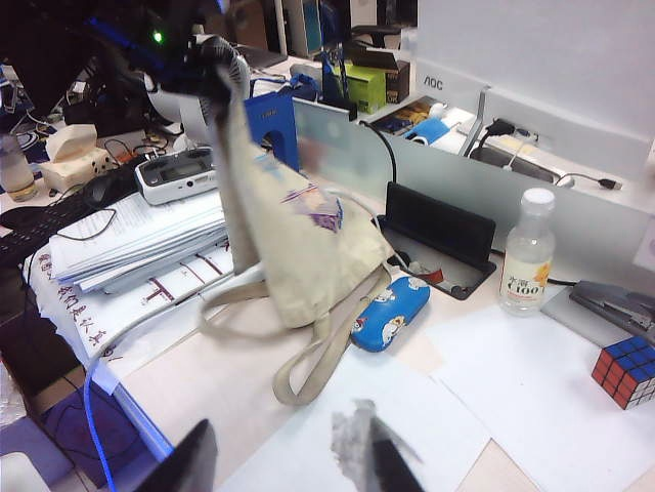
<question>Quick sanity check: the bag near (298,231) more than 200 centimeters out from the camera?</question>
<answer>No</answer>
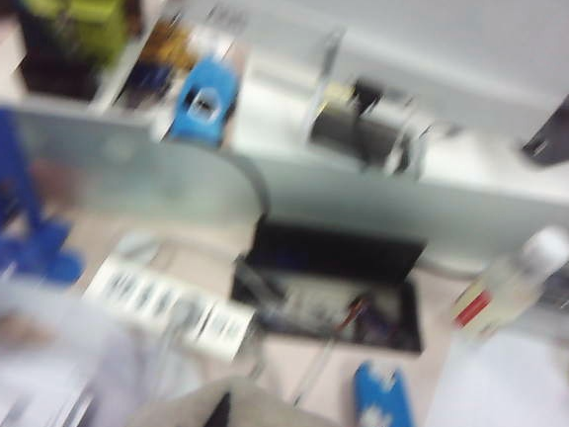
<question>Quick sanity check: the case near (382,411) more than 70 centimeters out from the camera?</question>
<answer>No</answer>
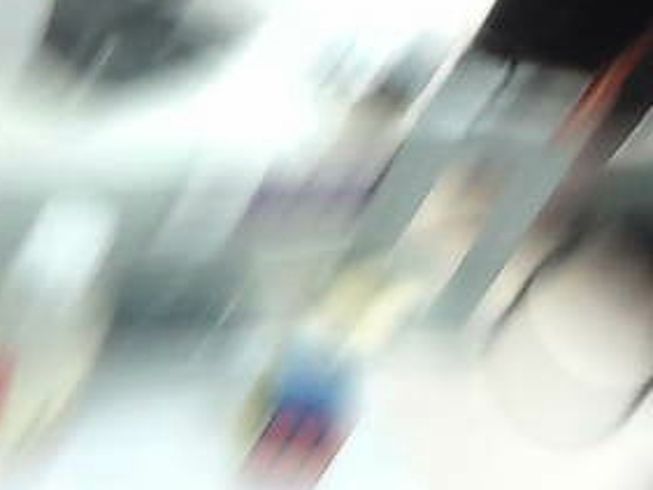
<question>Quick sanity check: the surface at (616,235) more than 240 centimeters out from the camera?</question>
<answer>No</answer>
